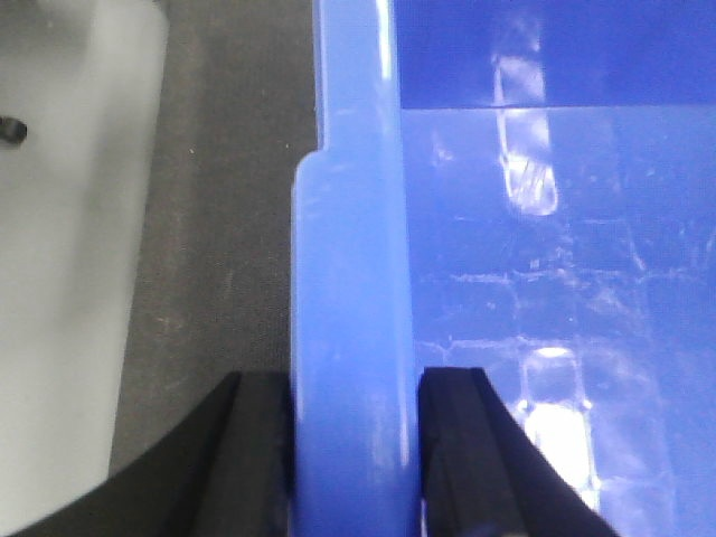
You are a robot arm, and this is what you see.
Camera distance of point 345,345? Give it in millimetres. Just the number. 95
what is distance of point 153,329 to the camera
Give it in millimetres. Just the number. 396
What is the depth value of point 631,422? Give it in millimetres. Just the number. 255
